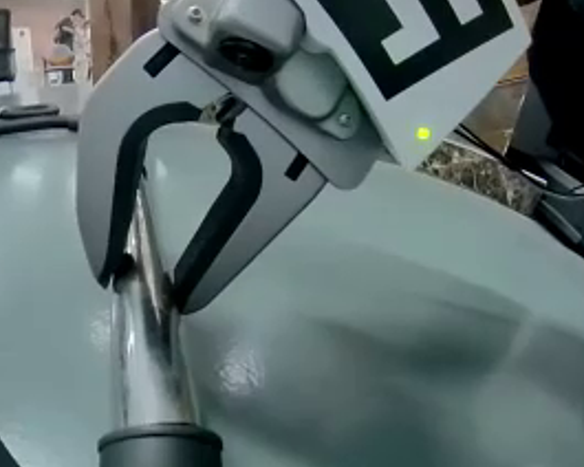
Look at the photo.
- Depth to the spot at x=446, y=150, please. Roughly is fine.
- About 0.94 metres
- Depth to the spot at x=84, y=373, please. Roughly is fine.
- About 0.17 metres
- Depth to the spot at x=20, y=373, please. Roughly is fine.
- About 0.15 metres
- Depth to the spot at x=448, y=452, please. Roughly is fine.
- About 0.20 metres
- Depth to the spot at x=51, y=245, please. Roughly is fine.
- About 0.29 metres
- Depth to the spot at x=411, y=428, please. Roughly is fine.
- About 0.21 metres
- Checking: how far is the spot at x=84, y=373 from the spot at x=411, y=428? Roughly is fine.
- About 0.22 metres
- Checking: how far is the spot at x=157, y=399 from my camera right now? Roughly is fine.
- About 0.09 metres
